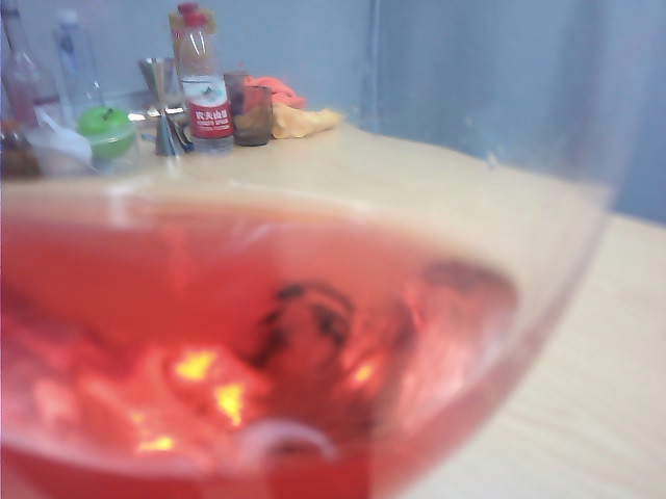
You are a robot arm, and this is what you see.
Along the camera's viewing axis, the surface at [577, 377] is 34 cm out.
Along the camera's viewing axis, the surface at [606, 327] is 39 cm out.
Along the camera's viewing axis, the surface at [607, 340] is 37 cm out.
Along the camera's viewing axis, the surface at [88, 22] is 89 cm out.
